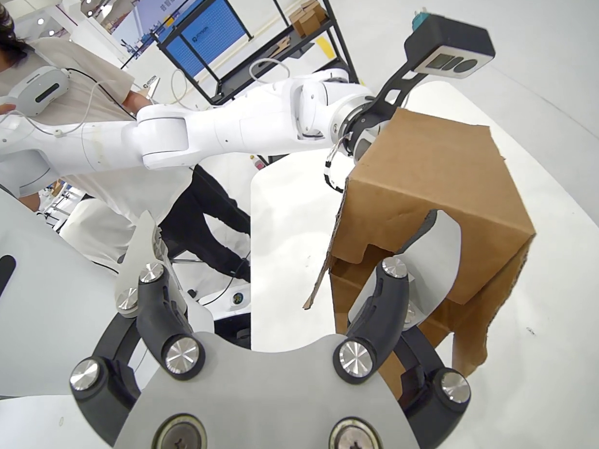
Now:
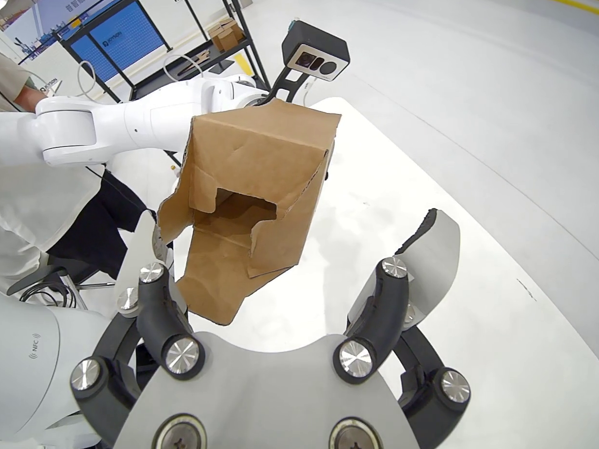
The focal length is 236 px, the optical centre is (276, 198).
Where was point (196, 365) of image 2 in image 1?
on the gripper
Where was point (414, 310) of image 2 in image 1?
on the gripper
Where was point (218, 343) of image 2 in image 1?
on the gripper
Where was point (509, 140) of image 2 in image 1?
out of view
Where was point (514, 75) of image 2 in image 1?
out of view
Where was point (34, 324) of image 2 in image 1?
hidden
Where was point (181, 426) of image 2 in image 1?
on the gripper
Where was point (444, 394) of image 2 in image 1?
on the gripper
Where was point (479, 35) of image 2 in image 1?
out of view
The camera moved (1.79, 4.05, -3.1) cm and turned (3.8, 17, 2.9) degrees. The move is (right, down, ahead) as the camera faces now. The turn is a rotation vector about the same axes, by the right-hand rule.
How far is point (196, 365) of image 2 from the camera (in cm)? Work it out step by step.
Same point in image 1: it moves with the camera, so can't triangulate
Depth by eye: about 5.5 cm
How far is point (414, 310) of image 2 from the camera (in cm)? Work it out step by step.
Same point in image 1: it moves with the camera, so can't triangulate
Depth by eye: about 7.9 cm
